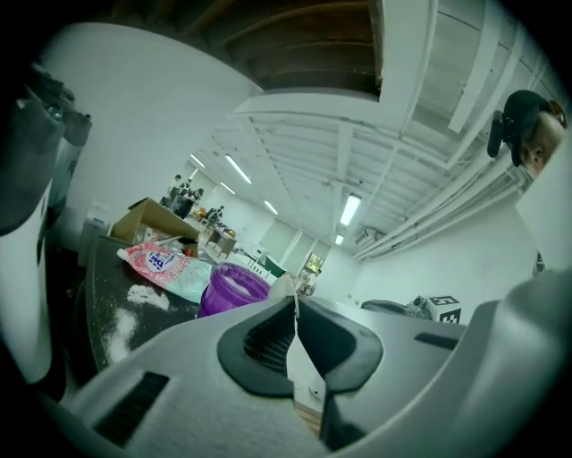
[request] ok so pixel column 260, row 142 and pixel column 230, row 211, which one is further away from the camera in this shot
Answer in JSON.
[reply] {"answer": "pixel column 230, row 211"}
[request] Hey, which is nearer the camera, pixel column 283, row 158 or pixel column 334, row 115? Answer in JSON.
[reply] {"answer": "pixel column 334, row 115"}
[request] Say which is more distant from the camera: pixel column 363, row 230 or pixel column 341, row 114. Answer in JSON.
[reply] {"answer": "pixel column 363, row 230"}
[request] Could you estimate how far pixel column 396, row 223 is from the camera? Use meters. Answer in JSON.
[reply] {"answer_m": 2.25}
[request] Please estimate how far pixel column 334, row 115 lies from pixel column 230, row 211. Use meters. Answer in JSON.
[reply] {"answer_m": 5.12}
